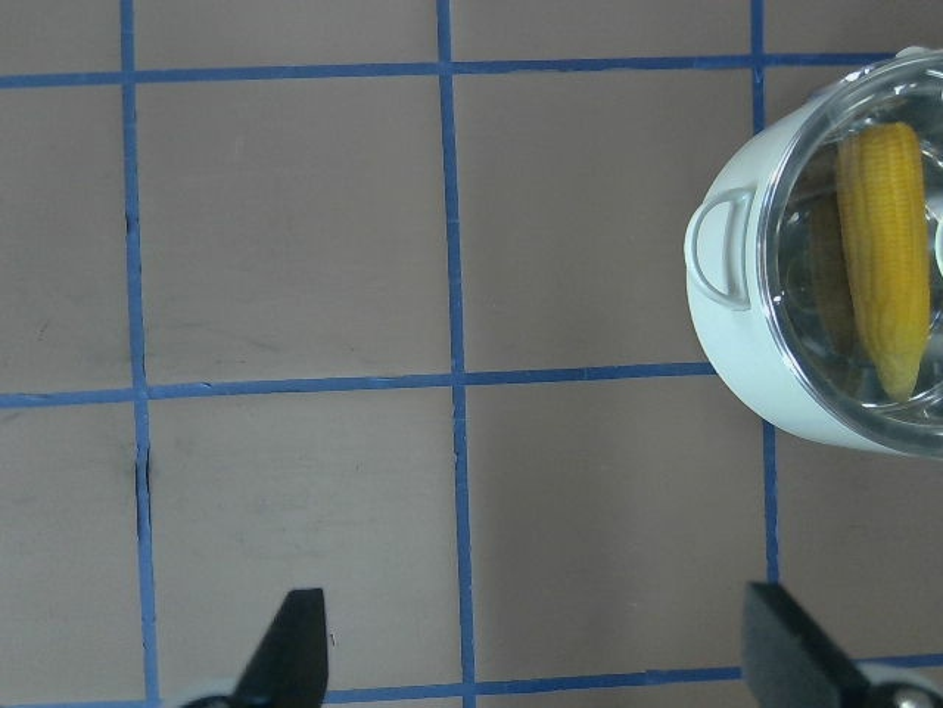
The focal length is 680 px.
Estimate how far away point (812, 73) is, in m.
0.53
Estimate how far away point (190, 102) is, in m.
0.52
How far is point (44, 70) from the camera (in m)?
0.51
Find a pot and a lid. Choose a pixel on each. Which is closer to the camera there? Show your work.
Pot: pixel (777, 332), depth ≈ 39.4 cm
Lid: pixel (849, 247), depth ≈ 45.7 cm
Compare the depths: 39.4 < 45.7
Closer to the camera: pot
